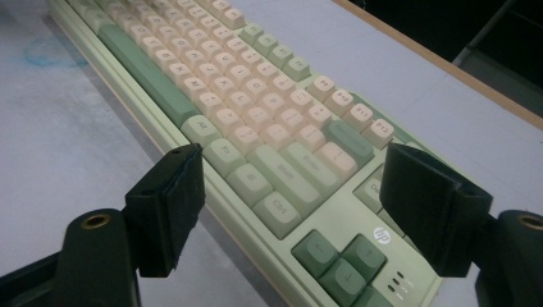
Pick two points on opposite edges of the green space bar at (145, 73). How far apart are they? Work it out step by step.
Physical size ≈ 1.7 cm
Endpoints: (138, 81), (155, 65)
Size in the image = √((155 - 138)² + (81 - 65)²) = 23 px
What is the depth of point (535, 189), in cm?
26.4
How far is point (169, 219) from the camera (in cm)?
6.8
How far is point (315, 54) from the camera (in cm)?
32.6
